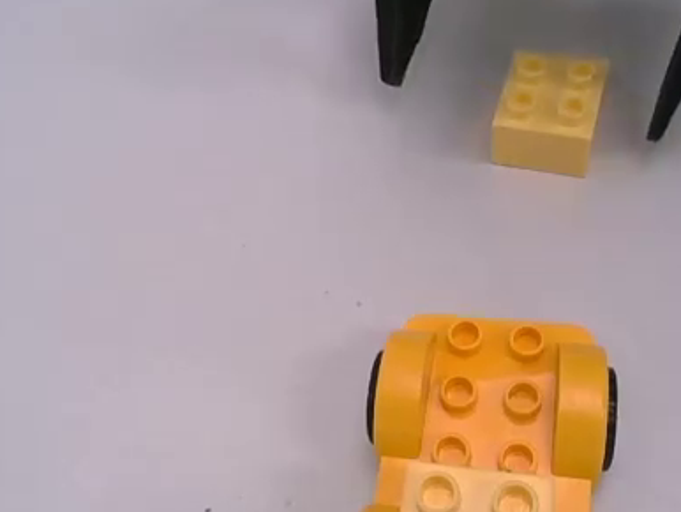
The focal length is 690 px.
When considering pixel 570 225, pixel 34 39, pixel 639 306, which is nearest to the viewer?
pixel 639 306

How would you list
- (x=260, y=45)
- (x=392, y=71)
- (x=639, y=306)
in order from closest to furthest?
(x=639, y=306) → (x=392, y=71) → (x=260, y=45)

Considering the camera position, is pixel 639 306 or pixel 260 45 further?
pixel 260 45

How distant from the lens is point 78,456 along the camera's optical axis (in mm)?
205

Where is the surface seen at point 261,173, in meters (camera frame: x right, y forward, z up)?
(-0.028, 0.256, 0.029)

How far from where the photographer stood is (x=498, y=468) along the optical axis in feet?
0.52

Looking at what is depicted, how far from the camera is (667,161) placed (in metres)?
0.23

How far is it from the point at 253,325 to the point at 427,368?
6.9 centimetres

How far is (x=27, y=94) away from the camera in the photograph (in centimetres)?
30.7

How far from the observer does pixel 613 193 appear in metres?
0.22

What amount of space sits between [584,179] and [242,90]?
13.8cm

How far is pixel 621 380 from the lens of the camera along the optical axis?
0.19 m

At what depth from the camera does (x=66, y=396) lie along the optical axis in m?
0.22

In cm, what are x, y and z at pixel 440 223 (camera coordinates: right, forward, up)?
(3.3, 22.9, 1.1)

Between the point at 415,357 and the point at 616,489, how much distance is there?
6.4 cm

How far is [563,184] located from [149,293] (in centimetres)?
14.3

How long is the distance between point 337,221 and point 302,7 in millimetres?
118

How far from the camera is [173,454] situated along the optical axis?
19.9 cm

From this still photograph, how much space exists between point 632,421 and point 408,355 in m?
0.07

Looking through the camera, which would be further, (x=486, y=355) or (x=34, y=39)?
(x=34, y=39)

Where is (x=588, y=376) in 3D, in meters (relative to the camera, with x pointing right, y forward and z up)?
(0.058, 0.157, -0.028)

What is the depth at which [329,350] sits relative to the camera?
0.686ft

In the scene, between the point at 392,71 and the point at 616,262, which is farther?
the point at 392,71
